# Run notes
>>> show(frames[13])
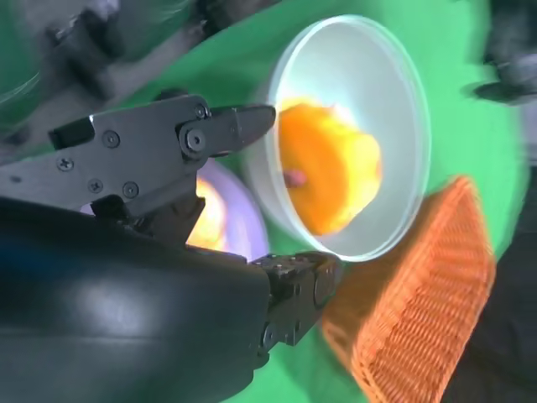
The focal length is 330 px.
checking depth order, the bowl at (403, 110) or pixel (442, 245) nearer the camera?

the bowl at (403, 110)

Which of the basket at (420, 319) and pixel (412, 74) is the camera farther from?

the basket at (420, 319)

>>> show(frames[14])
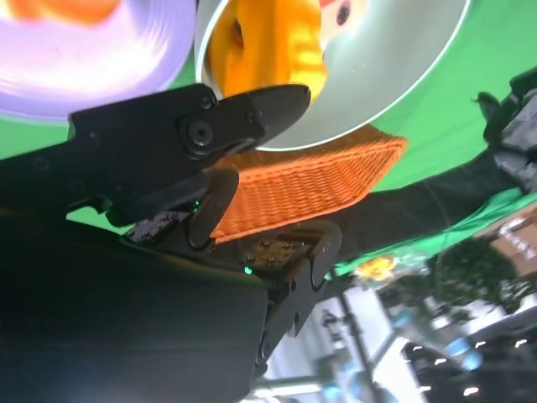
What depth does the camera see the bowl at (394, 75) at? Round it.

29 centimeters

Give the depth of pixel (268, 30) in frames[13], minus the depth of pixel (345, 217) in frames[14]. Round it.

-71 centimeters

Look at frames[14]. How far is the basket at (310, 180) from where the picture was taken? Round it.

55 centimeters

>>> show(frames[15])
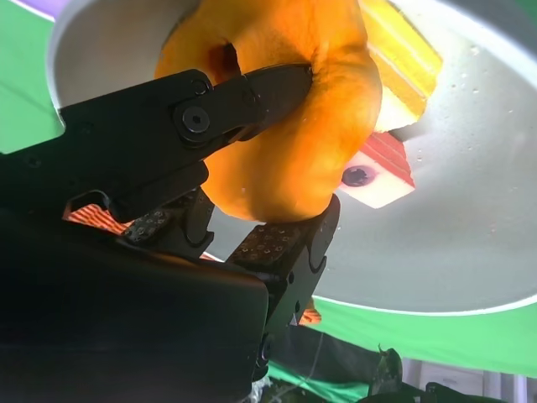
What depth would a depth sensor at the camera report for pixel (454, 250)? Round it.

17 centimeters

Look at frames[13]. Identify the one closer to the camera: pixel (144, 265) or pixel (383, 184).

pixel (144, 265)

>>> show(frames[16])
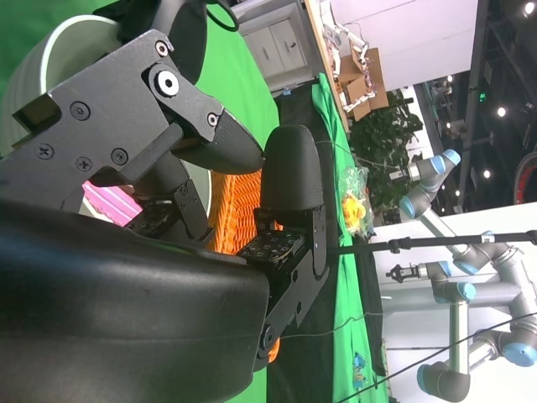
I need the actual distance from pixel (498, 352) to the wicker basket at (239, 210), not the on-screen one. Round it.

150 centimeters

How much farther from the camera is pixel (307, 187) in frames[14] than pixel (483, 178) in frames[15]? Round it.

39 centimeters

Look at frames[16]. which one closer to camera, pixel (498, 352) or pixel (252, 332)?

pixel (252, 332)

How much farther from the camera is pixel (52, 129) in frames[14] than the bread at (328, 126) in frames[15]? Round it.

21 centimeters

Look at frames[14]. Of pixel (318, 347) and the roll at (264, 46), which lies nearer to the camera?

the roll at (264, 46)

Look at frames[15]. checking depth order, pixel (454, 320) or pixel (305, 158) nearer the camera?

pixel (305, 158)

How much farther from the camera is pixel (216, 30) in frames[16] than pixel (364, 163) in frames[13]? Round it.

47 centimeters

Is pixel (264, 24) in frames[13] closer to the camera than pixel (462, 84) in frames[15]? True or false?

false

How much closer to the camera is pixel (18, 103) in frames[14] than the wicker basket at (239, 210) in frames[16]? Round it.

32 centimeters

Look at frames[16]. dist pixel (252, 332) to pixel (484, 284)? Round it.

182 centimeters

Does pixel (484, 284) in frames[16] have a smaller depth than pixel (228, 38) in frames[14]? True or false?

false

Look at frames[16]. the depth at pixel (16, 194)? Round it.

7 centimeters

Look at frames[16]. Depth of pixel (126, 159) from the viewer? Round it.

9 centimeters

